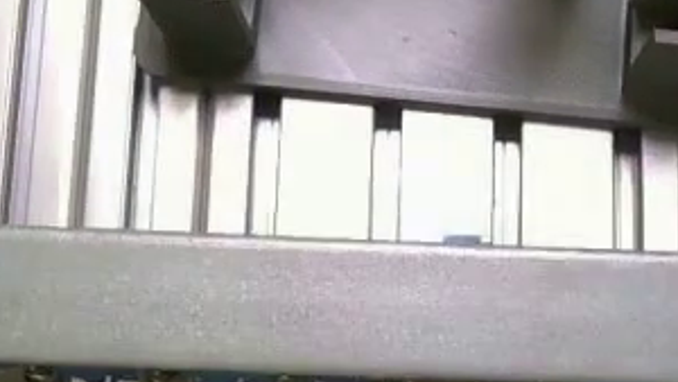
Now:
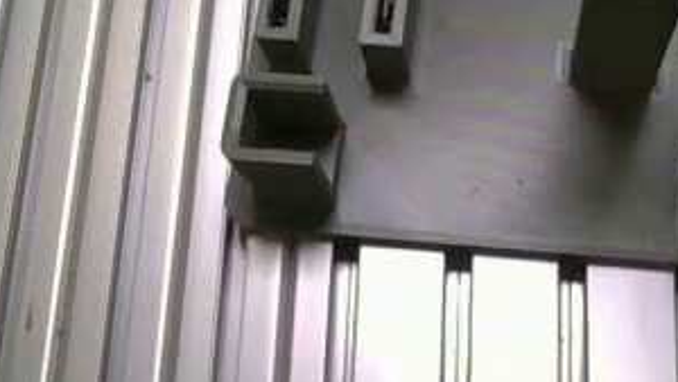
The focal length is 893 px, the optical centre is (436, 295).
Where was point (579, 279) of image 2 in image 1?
[514, 138]
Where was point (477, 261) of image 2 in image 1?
[408, 116]
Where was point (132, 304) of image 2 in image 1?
[32, 158]
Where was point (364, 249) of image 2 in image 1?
[287, 102]
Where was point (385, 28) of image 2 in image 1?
out of view
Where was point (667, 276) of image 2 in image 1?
[606, 136]
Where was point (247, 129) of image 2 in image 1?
out of view
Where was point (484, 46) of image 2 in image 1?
out of view
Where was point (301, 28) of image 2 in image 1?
out of view
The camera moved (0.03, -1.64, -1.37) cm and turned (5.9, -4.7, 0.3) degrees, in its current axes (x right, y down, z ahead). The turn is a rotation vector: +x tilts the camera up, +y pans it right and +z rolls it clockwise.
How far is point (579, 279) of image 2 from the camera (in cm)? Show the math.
In image 1: (514, 138)
Lens distortion: small
Corrected for the turn = (514, 138) rotated by (-5.9, 4.7, -0.3) degrees = (587, 230)
Parallax in y = 230 - 279 = -49 px
Pixels from centre = 230 - 295 = -65 px
Depth = (focal length * move down - pixels from centre * move ahead) / parallax = (893 * (-1.64) - (-65) * (-1.37)) / (-49) = (-1464.52 - 89.05) / (-49) = -1553.57 / (-49) = 31.7 cm
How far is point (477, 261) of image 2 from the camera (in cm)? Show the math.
In image 1: (408, 116)
Lens distortion: small
Corrected for the turn = (408, 116) rotated by (-5.9, 4.7, -0.3) degrees = (481, 210)
Parallax in y = 210 - 261 = -51 px
Pixels from centre = 210 - 295 = -85 px
Depth = (focal length * move down - pixels from centre * move ahead) / parallax = (893 * (-1.64) - (-85) * (-1.37)) / (-51) = (-1464.52 - 116.45) / (-51) = -1580.97 / (-51) = 31.0 cm
